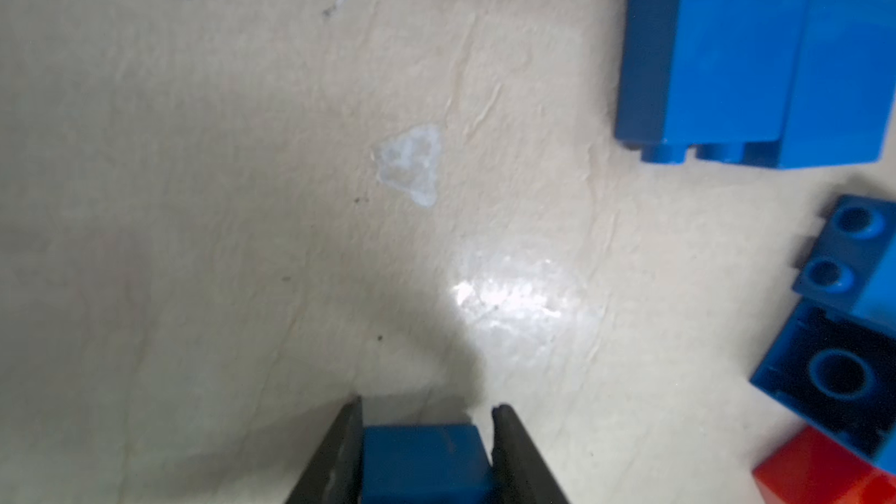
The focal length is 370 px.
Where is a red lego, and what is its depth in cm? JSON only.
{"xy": [834, 500], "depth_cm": 11.6}
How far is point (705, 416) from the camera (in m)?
0.121
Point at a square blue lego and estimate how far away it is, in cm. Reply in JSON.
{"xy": [429, 487], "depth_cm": 7.8}
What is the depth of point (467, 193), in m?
0.089
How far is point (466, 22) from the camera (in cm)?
8.1
